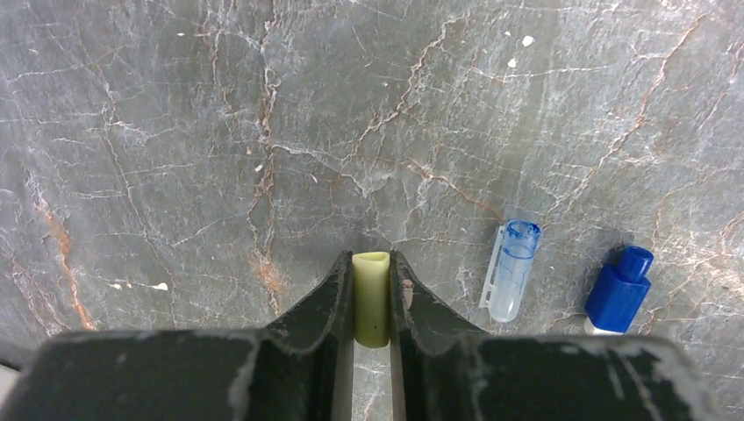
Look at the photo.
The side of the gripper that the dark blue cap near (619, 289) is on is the right.
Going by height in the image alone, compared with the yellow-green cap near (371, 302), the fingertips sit higher.
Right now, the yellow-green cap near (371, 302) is 3.0cm from the gripper tips.
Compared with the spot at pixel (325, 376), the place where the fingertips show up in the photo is higher.
